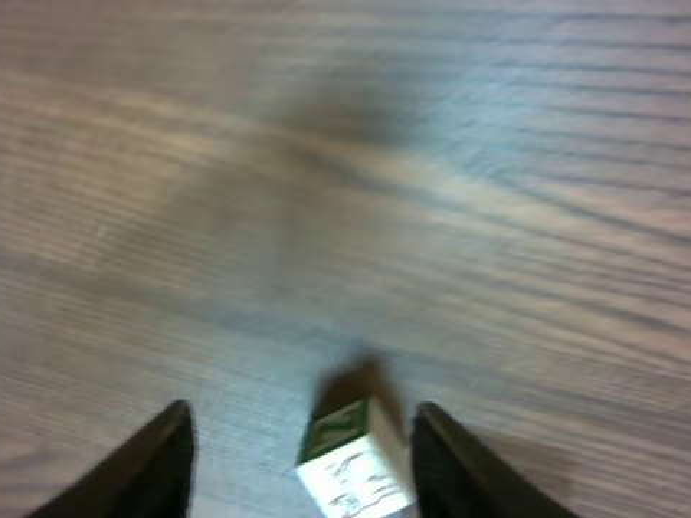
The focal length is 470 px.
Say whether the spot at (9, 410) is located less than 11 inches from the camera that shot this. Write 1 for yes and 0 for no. 1
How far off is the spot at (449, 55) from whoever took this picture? 6.3 inches
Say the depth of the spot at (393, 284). 7.0 inches
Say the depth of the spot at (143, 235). 7.0 inches
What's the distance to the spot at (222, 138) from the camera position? 6.7 inches
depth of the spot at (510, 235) 6.8 inches
